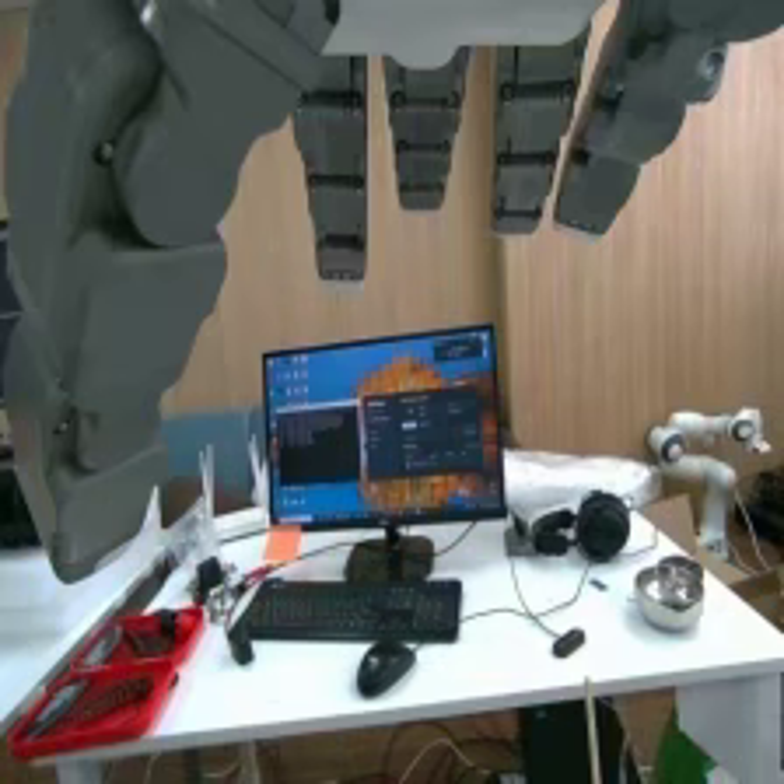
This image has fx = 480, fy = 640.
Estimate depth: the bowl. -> Looks like 80.4 cm.
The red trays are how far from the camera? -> 74.8 cm.
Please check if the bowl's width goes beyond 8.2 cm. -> Yes
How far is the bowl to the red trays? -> Just about 87.3 cm.
